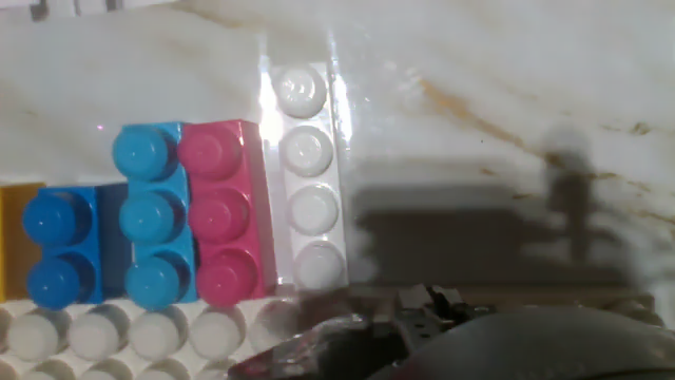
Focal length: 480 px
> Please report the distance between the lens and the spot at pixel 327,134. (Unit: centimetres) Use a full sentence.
The estimated depth of the spot at pixel 327,134 from the camera is 26.4 centimetres.
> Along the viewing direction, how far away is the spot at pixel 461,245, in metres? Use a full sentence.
The spot at pixel 461,245 lies at roughly 0.286 metres from the camera.
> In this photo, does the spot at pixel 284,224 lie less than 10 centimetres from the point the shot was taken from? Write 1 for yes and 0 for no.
0
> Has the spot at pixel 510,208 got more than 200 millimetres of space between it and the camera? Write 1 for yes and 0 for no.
1
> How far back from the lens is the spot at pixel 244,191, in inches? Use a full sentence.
The camera sees the spot at pixel 244,191 at a depth of 9.6 inches.
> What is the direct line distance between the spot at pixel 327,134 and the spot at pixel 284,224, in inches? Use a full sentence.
The real-world distance between the spot at pixel 327,134 and the spot at pixel 284,224 is approximately 2.4 inches.
